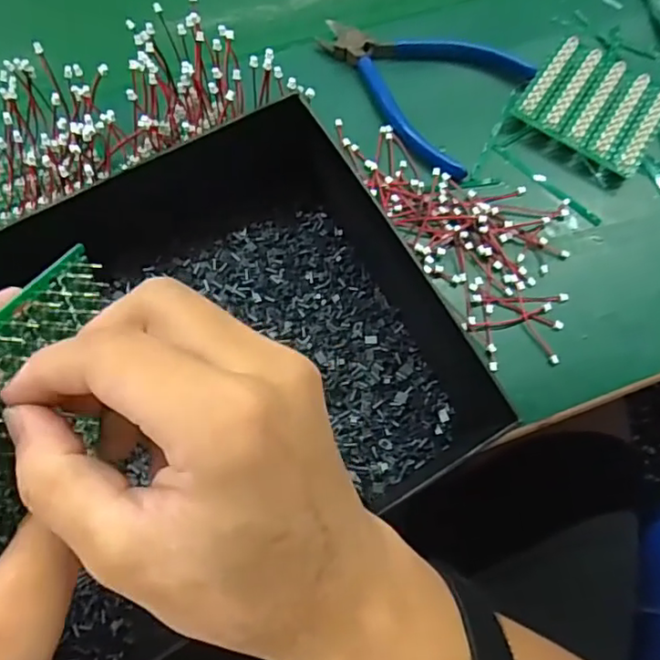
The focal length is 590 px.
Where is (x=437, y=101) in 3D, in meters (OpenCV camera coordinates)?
(0.077, -0.165, 0.425)

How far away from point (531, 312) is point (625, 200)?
0.113 m

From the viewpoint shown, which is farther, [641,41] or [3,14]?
[3,14]

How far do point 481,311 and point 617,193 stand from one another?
13.6 centimetres

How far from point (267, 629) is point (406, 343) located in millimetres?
174

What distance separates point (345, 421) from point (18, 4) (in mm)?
878

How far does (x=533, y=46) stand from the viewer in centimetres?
42.8

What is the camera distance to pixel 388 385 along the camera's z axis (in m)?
0.295

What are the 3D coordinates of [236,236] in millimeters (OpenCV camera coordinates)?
(-49, -49, 311)

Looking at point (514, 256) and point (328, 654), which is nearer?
point (328, 654)

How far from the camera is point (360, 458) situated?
281 mm

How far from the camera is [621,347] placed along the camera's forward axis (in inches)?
13.46

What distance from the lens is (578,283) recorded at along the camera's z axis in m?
0.357

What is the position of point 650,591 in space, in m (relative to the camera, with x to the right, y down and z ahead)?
(0.279, 0.228, 0.515)

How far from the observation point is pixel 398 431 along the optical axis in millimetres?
291

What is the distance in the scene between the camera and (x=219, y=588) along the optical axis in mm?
146

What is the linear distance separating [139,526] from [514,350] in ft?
0.822

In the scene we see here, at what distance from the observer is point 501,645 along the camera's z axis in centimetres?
19.7

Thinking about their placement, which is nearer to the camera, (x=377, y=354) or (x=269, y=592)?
(x=269, y=592)

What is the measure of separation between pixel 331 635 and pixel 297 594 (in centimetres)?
1.9

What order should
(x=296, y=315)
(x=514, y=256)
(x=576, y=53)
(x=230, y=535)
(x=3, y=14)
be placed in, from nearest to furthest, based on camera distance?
1. (x=230, y=535)
2. (x=296, y=315)
3. (x=514, y=256)
4. (x=576, y=53)
5. (x=3, y=14)

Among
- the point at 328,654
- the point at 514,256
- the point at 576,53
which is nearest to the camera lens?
the point at 328,654

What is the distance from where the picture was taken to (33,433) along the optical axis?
0.160 meters
